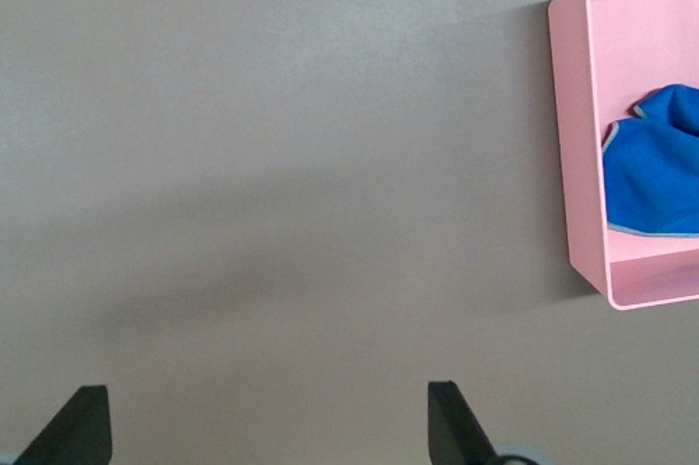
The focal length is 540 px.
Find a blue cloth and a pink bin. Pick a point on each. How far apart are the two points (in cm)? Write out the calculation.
Blue cloth: pixel (671, 158), depth ≈ 56.0 cm
Pink bin: pixel (643, 25), depth ≈ 57.0 cm
Difference in the image plane ≈ 14.4 cm
Depth difference = 57.0 − 56.0 = 1.0 cm
Straight-line distance = √(difference in the image plane² + depth difference²) = √(14.4² + 1.0²) = 14.4 cm
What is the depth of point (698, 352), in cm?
63.5
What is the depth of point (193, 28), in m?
0.578
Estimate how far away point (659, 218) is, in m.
0.587
